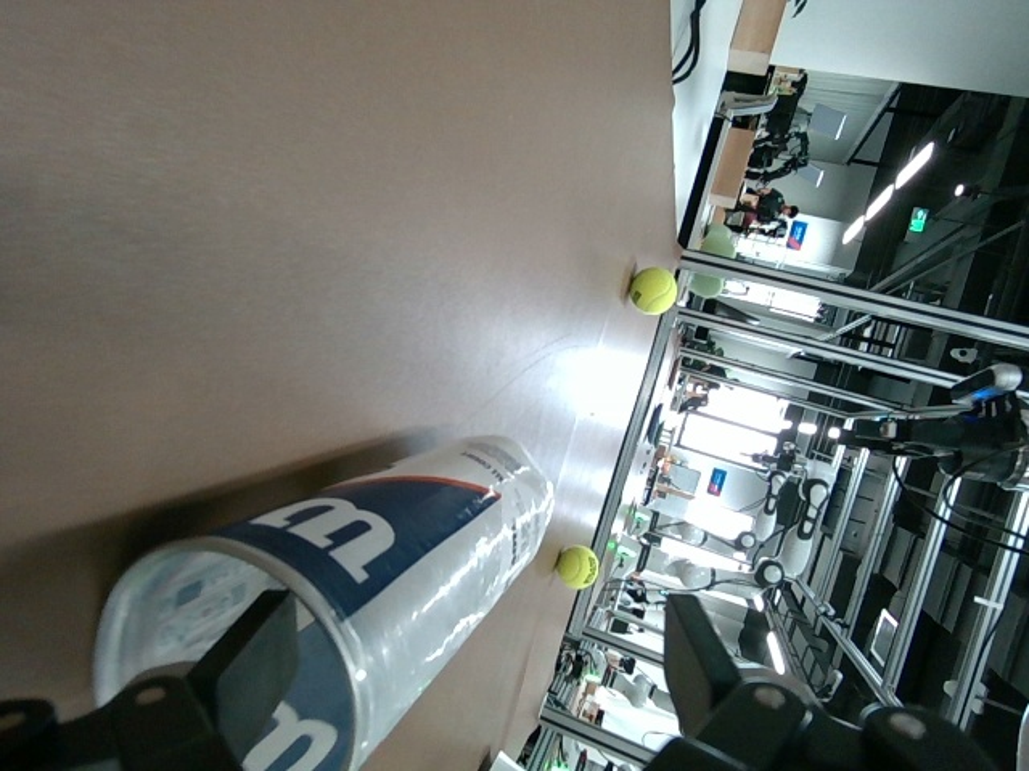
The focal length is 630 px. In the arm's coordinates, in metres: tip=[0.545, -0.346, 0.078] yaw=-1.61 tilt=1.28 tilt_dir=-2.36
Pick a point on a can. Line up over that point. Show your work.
Can: pixel (330, 615)
Where the gripper would land: (389, 592)
Offset right in the image ≈ -0.017 m
Offset up in the image ≈ 0.016 m, after correcting for the viewing angle (in raw pixels, the point is below the landing spot)
Image right, in the arm's axes = (cos(yaw), sin(yaw)) = (cos(-1.61), sin(-1.61)) = (-0.039, -0.999)
Image up, in the arm's axes = (-sin(yaw), cos(yaw)) = (0.999, -0.039)
Move = offset right · image right + offset up · image up = -0.017 · (-0.039, -0.999) + 0.016 · (0.999, -0.039) = (0.017, 0.016) m
Goal = tip + move = (0.545, -0.346) + (0.017, 0.016) = (0.562, -0.330) m
Length of the move = √(0.017² + 0.016²) = 0.023 m
Already lined up (within 0.02 m)? 0.023 ≥ 0.02, so no
